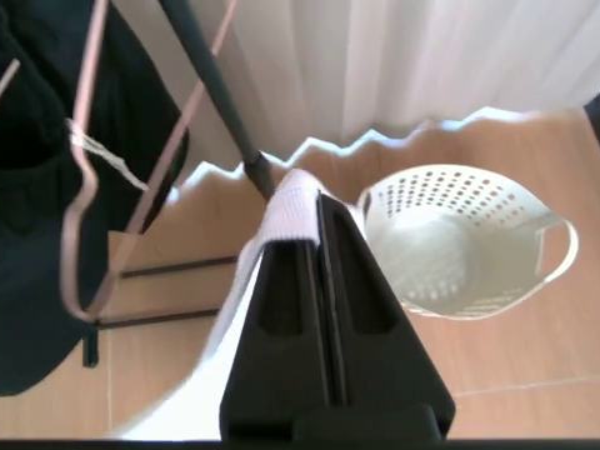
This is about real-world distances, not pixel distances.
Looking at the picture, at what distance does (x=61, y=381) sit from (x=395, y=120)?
4.463 feet

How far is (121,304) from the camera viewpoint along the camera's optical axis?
1343 mm

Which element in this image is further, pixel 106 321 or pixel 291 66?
pixel 106 321

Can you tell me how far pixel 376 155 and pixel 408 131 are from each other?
0.126 metres

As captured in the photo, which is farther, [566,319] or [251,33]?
[566,319]

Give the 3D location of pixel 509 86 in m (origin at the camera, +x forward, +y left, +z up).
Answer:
(1.219, -0.609, 0.403)

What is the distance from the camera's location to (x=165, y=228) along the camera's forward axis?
4.612 ft

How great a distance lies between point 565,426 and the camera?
112.6 centimetres

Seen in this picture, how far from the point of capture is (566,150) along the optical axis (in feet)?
4.443

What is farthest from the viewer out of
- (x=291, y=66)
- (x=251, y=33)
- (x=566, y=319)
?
(x=566, y=319)

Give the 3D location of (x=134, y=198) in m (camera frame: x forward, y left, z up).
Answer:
(0.625, 0.259, 0.042)

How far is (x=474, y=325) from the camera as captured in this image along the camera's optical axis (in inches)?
48.19

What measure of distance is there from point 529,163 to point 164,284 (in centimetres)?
126.0

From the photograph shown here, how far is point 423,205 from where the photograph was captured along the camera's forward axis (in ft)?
4.119

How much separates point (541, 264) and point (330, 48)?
0.713 m

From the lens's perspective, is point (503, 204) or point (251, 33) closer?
point (251, 33)

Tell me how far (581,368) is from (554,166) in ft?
2.004

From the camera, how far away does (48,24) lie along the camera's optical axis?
0.399 m

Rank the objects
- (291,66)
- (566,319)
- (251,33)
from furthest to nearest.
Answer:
1. (566,319)
2. (291,66)
3. (251,33)

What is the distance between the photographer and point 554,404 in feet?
3.761

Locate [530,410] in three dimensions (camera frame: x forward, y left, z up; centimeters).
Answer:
(114.6, -63.1, -51.0)

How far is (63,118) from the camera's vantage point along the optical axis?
0.444m

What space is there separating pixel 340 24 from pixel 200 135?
503mm
